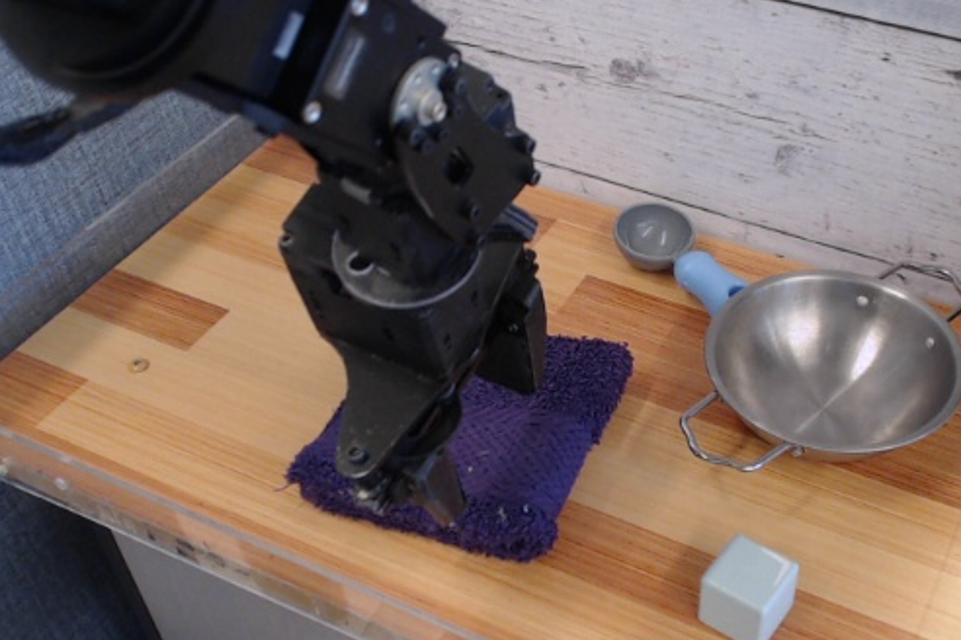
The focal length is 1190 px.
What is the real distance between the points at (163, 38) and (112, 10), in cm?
1.0
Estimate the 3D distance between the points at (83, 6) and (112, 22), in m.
0.006
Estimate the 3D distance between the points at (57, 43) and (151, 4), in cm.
1.7
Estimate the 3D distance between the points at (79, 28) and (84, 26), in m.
0.001
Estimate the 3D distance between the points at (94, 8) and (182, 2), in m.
0.013
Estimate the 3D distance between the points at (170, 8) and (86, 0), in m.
0.013
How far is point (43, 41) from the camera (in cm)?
17.8
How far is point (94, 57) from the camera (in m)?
0.177
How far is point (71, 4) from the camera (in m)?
0.169
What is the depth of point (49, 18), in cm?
17.7
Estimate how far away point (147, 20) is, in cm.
17.3
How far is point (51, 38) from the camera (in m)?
0.177
